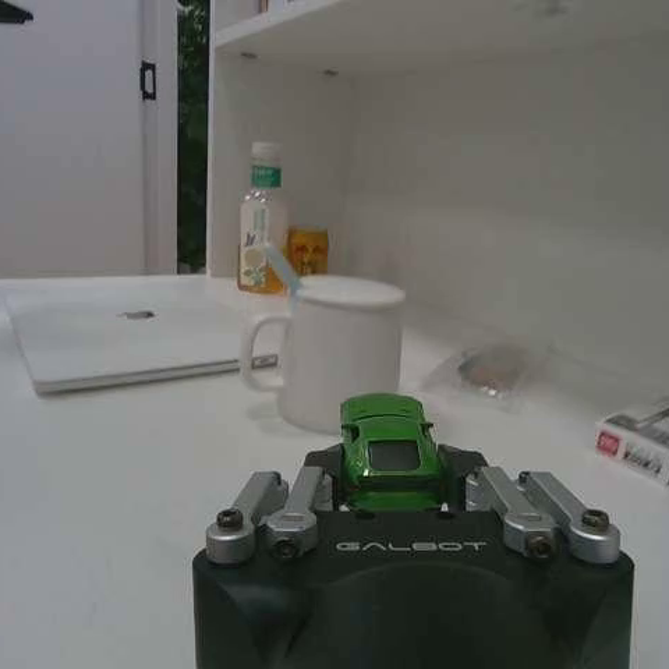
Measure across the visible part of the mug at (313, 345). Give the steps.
Physical span ≈ 11.0 cm
Edge pixels: (249, 326), (398, 370)
Span in the image = sqrt((398 - 249)^2 + (370 - 326)^2) = 155 px
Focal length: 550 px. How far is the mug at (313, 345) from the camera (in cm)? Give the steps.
Distance = focal length * physical span / span in the image = 550 * 11.0 / 155 = 39.0 cm
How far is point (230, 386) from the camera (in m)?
0.44
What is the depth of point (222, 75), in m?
0.78
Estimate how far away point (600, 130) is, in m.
0.56
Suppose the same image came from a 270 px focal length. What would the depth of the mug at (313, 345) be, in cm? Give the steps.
Distance = focal length * physical span / span in the image = 270 * 11.0 / 155 = 19.2 cm
